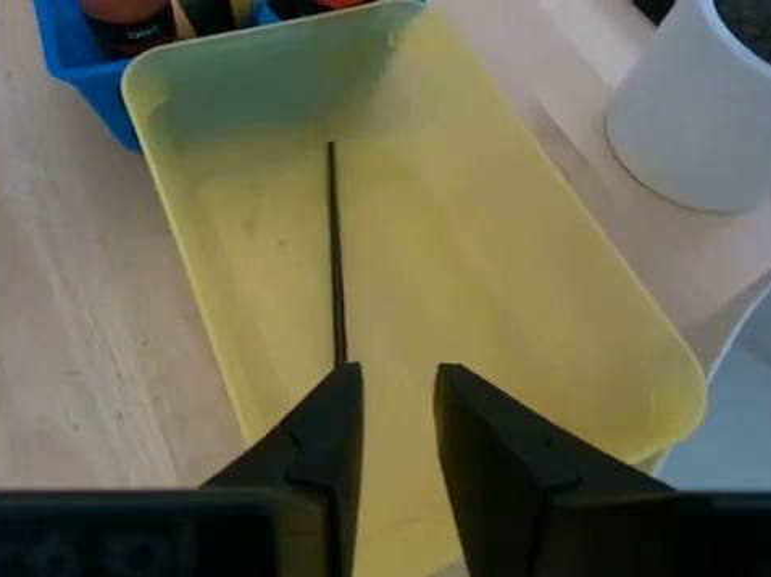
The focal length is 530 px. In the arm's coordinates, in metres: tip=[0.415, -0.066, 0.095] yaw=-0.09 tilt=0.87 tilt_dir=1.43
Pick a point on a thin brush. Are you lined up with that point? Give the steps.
Thin brush: at (334, 242)
Where the gripper would land if lowered straight down: (361, 471)
Offset right in the picture ≈ -0.011 m
Offset up in the picture ≈ 0.096 m
Picture right, in the arm's axes = (cos(yaw), sin(yaw)) = (cos(-0.09), sin(-0.09)) = (0.996, -0.090)
Picture up, in the arm's axes = (-sin(yaw), cos(yaw)) = (0.090, 0.996)
Move = offset right * picture right + offset up * picture up = -0.011 * (0.996, -0.090) + 0.096 * (0.090, 0.996) = (-0.002, 0.097) m
Target = tip + move = (0.415, -0.066) + (-0.002, 0.097) = (0.413, 0.031) m
Length of the move = sqrt((-0.002)^2 + 0.097^2) = 0.097 m
Lined up (within 0.02 m)? 0.097 >= 0.02, so no
